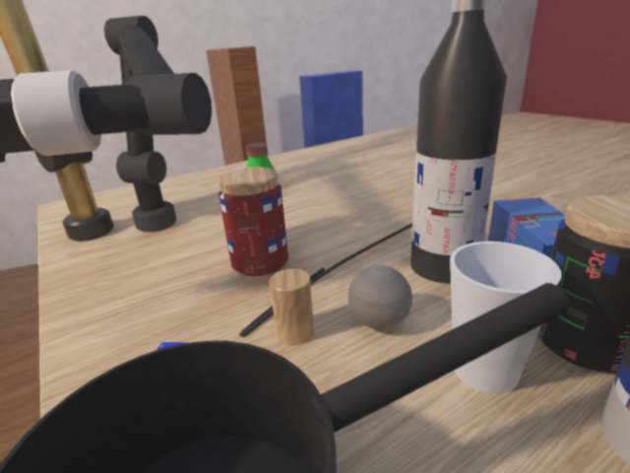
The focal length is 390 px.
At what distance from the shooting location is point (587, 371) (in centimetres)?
34.9

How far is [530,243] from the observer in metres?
0.426

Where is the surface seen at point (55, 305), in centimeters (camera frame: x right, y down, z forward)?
(-32.6, 8.7, 49.6)

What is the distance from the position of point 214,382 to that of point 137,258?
37.6 cm

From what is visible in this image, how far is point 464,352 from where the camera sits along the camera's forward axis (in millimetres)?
234

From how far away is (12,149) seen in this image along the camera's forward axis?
0.356 metres

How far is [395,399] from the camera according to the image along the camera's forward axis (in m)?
0.227

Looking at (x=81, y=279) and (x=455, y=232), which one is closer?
(x=455, y=232)

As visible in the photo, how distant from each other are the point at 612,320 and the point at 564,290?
1.57 inches

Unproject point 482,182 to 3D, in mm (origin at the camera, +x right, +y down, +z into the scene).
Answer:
(185, -59, 433)

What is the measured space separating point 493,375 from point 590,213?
155mm

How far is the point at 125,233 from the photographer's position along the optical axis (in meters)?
0.688

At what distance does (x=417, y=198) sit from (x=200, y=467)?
350 mm

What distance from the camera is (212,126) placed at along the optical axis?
2.414m

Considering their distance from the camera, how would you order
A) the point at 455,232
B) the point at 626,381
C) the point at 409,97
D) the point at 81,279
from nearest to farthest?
the point at 626,381
the point at 455,232
the point at 81,279
the point at 409,97

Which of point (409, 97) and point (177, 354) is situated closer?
point (177, 354)

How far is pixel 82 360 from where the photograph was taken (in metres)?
0.403
